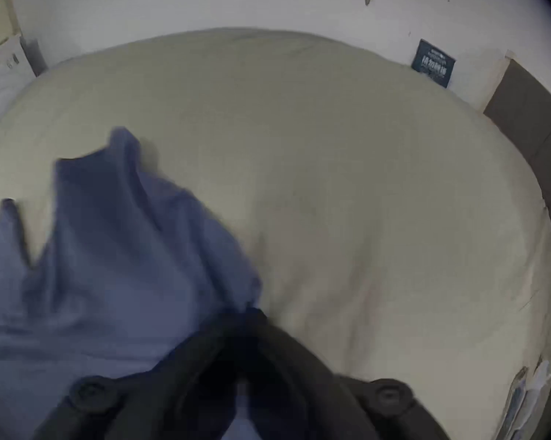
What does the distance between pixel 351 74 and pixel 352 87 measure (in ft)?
0.23

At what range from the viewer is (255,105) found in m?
0.21

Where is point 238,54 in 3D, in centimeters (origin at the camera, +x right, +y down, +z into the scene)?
(-5.8, -31.8, 31.3)

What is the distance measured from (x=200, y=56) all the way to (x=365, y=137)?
1.114ft

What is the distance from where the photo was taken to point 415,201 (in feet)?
0.58

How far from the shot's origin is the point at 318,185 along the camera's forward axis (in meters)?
0.17

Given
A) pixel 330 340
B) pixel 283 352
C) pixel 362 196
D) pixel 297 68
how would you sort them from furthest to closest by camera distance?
pixel 297 68
pixel 362 196
pixel 330 340
pixel 283 352

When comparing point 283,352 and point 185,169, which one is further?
point 185,169

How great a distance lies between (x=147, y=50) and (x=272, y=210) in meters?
0.58

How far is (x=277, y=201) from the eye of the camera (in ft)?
0.52

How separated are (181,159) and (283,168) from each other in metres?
0.09

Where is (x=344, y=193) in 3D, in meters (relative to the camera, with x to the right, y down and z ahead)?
(0.058, -0.022, 0.169)

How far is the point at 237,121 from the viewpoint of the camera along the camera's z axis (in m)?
0.20

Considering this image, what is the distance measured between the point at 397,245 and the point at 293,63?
338mm

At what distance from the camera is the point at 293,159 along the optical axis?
0.588 ft

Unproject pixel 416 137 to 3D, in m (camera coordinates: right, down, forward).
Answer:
(0.197, -0.110, 0.233)

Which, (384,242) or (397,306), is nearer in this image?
(397,306)

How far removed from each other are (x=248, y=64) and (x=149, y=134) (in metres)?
0.22

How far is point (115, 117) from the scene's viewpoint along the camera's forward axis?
193 millimetres

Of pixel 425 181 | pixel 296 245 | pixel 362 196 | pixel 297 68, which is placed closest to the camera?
pixel 296 245

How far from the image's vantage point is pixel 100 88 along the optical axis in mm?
240

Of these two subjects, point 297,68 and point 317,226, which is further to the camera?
point 297,68

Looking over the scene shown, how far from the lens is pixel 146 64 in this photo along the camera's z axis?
0.29 meters
